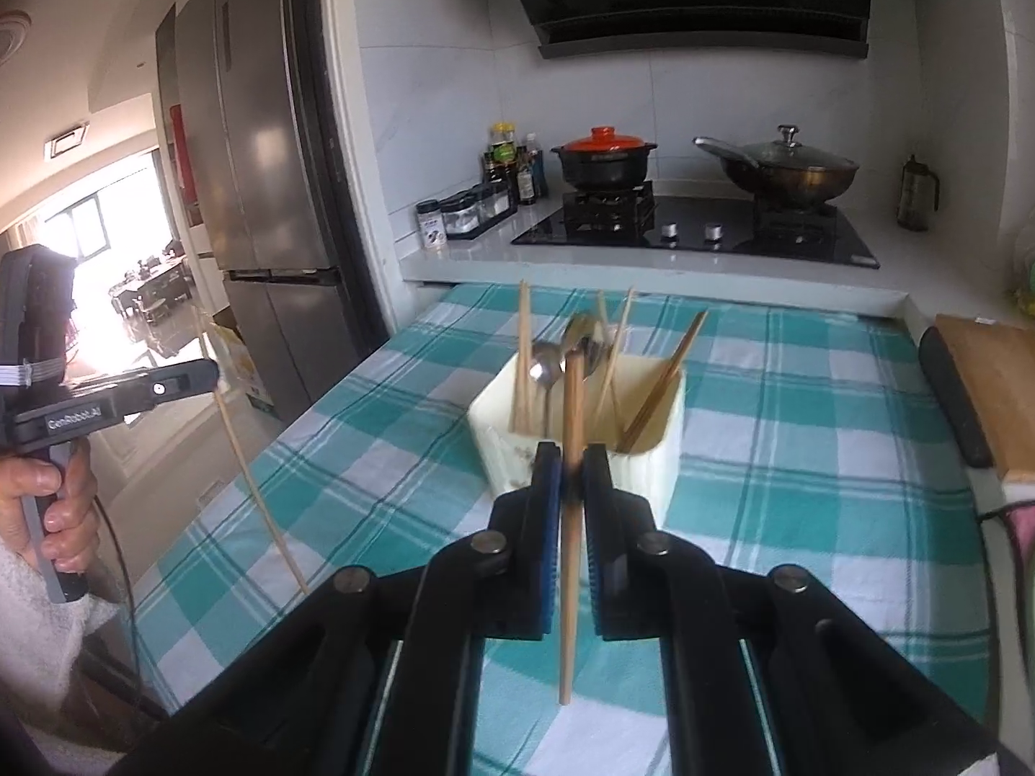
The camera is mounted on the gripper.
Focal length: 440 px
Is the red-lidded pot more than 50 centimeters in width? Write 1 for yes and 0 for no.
0
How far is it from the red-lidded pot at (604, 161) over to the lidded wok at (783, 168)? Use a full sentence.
Measured point to point, the red-lidded pot and the lidded wok are 38.3 centimeters apart.
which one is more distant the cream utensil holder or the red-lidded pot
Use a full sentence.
Looking at the cream utensil holder and the red-lidded pot, the one further back is the red-lidded pot.
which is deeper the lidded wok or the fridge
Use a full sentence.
Of the two, the lidded wok and the fridge, the farther is the fridge.
